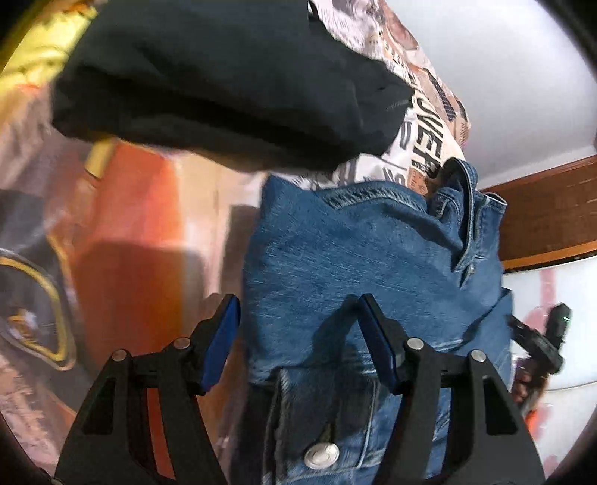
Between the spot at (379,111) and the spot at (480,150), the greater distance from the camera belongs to the spot at (480,150).
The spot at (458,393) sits 5 cm from the camera.
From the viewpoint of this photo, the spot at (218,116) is 11 cm away.
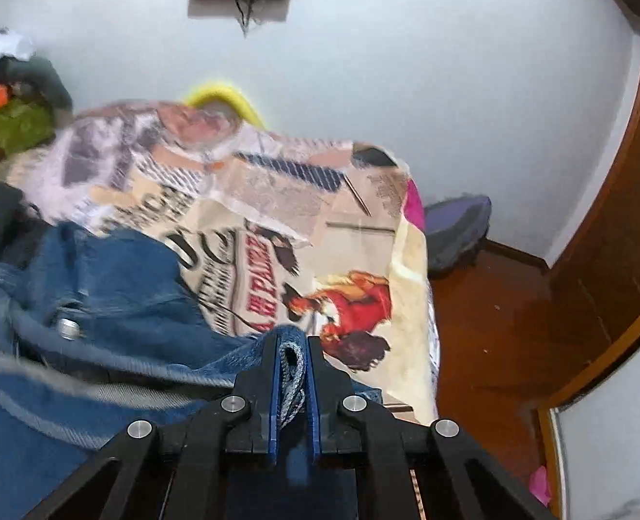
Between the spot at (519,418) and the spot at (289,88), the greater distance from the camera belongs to the spot at (289,88).
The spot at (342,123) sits 119 cm from the camera.
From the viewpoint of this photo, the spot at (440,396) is 85 cm away.
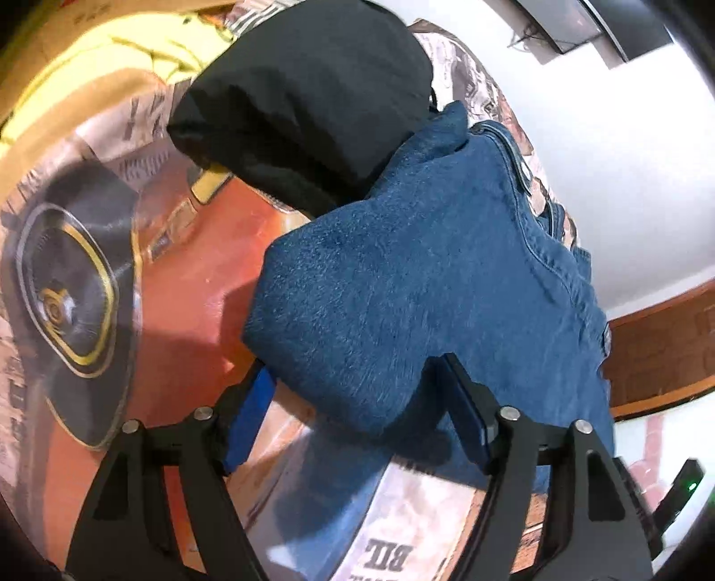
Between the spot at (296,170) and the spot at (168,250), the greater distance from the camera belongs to the spot at (296,170).
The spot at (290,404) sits 13 cm from the camera.
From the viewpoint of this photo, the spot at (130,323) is 11 cm away.
